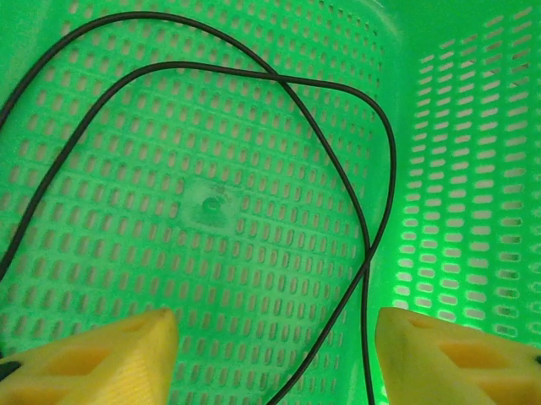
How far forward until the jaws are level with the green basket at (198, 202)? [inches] ~2.9 in.
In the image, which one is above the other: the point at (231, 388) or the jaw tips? The jaw tips.
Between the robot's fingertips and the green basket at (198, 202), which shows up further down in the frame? The robot's fingertips.
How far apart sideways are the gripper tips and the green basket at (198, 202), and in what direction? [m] Left 0.037 m.
